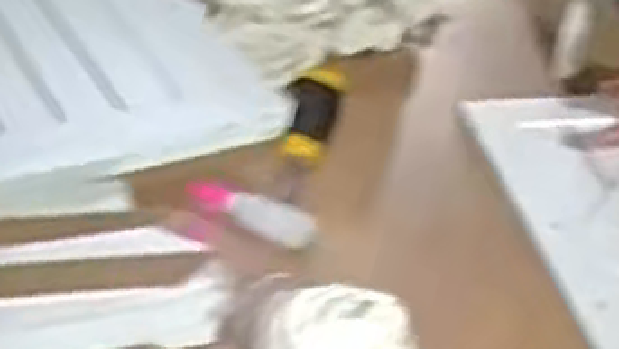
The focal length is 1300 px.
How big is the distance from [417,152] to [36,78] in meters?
0.315

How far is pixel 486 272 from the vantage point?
95.2cm

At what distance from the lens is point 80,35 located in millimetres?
1087

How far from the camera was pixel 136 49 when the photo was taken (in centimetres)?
108.9

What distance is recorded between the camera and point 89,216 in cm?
93.5

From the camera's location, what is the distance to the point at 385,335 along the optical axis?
2.628 feet

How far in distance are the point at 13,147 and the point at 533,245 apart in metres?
0.388

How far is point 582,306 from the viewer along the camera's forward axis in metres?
0.913

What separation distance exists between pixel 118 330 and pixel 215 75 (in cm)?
32.9

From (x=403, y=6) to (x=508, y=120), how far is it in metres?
0.191

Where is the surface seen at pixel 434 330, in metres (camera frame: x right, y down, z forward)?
(0.086, 0.107, 0.897)

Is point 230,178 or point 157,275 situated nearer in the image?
point 157,275

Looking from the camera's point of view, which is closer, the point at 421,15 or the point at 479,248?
the point at 479,248

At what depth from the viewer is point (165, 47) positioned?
1.108 meters

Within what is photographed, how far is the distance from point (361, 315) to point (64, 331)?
18.4cm

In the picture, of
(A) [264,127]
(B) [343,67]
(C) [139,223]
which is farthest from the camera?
(B) [343,67]

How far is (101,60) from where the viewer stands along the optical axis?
3.481 feet

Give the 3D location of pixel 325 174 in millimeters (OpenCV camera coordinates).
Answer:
(13, 0, 1044)

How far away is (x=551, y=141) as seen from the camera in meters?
1.075

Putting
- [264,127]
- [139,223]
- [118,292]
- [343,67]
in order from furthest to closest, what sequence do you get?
[343,67] → [264,127] → [139,223] → [118,292]

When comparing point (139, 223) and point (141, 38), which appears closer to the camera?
point (139, 223)

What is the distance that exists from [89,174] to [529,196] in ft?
1.113

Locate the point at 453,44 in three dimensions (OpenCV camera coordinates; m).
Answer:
(0.141, -0.127, 1.261)
